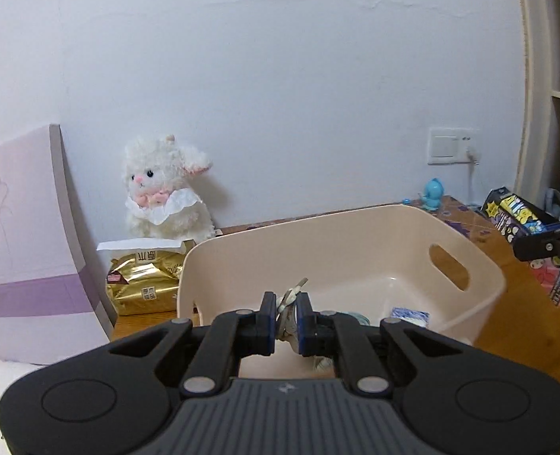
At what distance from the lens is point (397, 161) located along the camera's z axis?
0.62m

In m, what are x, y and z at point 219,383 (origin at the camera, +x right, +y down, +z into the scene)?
(-0.014, 0.036, 0.061)

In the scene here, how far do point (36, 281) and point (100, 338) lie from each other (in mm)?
193

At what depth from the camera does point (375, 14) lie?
1.500 feet

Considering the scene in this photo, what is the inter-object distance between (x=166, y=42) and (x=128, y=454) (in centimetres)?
56.9

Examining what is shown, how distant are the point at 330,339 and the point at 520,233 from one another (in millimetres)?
169

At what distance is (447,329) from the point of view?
18.6 centimetres

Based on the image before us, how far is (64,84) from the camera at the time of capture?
1.349ft

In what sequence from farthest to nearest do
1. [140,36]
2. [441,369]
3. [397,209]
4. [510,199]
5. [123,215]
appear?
[123,215], [140,36], [397,209], [510,199], [441,369]

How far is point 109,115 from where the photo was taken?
46.5 centimetres

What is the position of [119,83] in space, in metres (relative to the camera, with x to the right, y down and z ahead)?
(-0.300, -0.266, 0.443)

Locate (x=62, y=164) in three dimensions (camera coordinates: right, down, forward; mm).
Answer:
(-435, -126, 464)

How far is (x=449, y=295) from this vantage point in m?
0.31

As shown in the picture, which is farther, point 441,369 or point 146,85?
point 146,85

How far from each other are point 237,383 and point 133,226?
44.6 cm

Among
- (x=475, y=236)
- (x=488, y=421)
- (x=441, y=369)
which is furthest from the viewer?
(x=475, y=236)

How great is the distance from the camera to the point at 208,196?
0.58 meters

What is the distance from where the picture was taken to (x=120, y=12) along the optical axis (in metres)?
0.38

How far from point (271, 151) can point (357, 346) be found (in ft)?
1.70

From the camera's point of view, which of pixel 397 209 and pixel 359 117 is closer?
pixel 397 209

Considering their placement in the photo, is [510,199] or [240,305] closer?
[510,199]

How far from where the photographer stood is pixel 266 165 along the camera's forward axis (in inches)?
22.53

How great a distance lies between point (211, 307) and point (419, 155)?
0.55m
